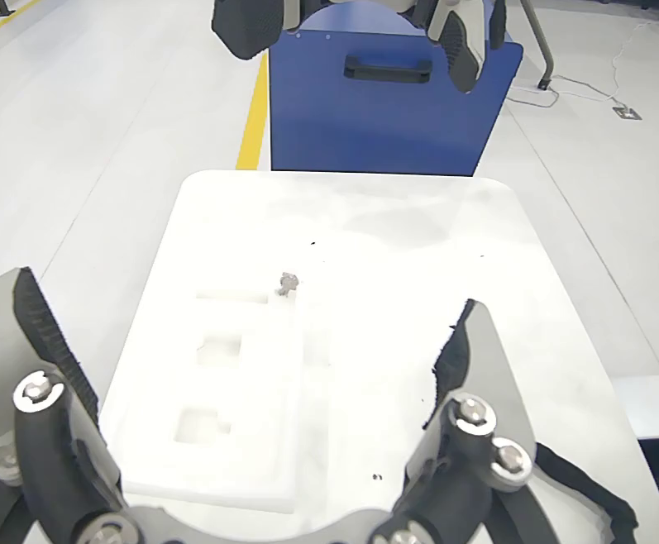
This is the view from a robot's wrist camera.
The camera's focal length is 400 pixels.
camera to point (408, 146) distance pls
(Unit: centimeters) roughly 79.0 centimeters
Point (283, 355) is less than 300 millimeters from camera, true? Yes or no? no
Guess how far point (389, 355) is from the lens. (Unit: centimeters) roughly 50.9 centimeters
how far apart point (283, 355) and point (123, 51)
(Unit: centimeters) roughly 298.1 centimeters
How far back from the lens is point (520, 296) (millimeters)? roughly 599 millimeters
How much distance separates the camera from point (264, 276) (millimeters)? roughly 535 millimeters
